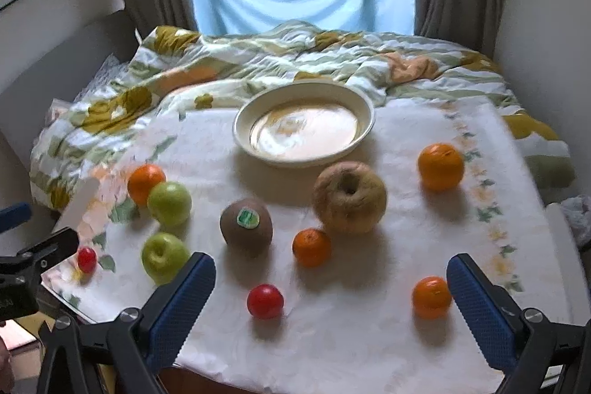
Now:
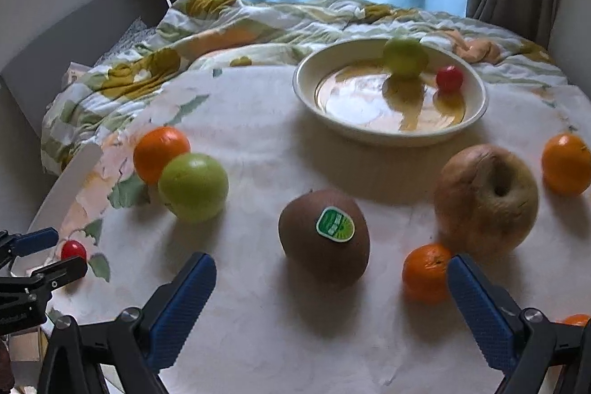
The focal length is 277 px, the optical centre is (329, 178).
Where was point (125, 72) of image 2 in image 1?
[103, 108]
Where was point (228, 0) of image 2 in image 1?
[192, 38]
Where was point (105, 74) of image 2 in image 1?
[85, 112]
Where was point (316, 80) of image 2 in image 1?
[250, 123]
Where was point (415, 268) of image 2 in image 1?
[296, 242]
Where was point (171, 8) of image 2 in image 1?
[141, 46]
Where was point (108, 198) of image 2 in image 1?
[109, 217]
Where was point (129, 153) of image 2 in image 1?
[121, 183]
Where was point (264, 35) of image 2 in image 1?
[223, 71]
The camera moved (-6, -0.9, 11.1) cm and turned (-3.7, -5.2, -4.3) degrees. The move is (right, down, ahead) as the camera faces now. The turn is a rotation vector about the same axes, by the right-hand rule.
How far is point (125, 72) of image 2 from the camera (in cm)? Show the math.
Same point in image 1: (103, 108)
Lens distortion: too large to triangulate
Depth by eye ≈ 74.1 cm
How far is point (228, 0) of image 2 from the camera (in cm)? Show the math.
Same point in image 1: (192, 38)
Lens distortion: too large to triangulate
Depth by eye ≈ 85.2 cm
